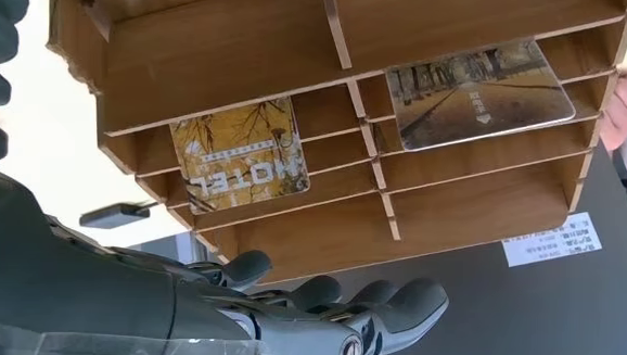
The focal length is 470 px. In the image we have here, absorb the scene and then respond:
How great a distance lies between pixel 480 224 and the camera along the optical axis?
280 mm

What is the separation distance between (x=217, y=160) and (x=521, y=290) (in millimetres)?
267

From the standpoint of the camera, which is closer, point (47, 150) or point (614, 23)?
point (614, 23)

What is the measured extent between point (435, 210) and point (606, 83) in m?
0.121

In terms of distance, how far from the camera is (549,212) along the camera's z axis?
274 millimetres

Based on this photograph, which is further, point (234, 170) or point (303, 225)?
point (303, 225)

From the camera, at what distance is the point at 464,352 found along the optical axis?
0.351 meters

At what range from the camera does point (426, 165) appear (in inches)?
9.43

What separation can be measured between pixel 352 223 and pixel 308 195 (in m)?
0.058

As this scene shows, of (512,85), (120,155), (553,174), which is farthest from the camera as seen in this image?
(553,174)

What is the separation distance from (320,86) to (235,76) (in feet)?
0.115

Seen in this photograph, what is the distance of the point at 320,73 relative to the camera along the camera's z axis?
18.0 cm

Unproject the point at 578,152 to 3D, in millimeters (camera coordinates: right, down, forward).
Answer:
(134, -13, 232)

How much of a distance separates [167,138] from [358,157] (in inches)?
3.51

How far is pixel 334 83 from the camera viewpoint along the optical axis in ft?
0.587

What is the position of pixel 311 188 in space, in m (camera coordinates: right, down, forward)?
(-0.001, 0.006, 0.248)

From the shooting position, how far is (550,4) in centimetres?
17.1

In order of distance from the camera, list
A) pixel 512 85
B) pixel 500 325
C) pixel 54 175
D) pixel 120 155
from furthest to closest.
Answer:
pixel 54 175 → pixel 500 325 → pixel 120 155 → pixel 512 85

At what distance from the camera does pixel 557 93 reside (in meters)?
0.154

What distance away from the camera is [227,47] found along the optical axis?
0.193 m

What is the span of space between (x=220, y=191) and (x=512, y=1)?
0.143 metres

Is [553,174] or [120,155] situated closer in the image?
[120,155]

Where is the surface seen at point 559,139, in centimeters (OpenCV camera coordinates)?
(12.5, -1.9, 23.4)
